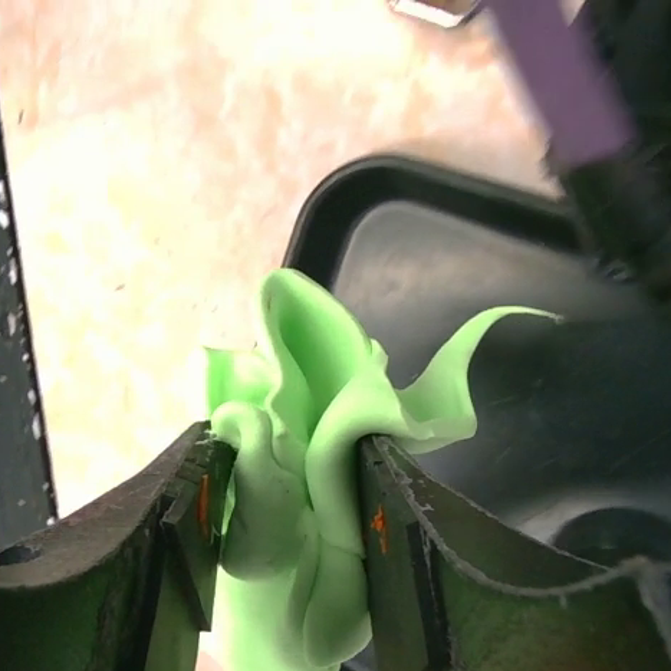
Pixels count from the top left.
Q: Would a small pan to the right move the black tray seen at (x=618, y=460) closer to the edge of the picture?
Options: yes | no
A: no
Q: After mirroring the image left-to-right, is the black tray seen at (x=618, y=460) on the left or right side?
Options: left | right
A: left
